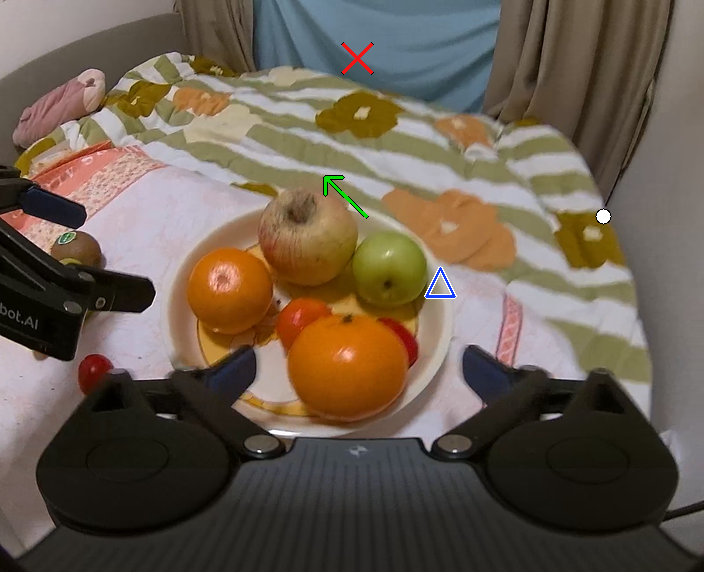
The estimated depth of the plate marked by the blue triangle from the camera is twenty-three centimetres.
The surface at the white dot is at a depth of sixty-eight centimetres.
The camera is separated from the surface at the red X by one hundred twenty-six centimetres.
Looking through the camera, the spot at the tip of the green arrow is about sixty-nine centimetres away.
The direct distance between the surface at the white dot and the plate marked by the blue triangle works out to seventy-six centimetres.
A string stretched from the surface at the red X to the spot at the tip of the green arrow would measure ninety-five centimetres.
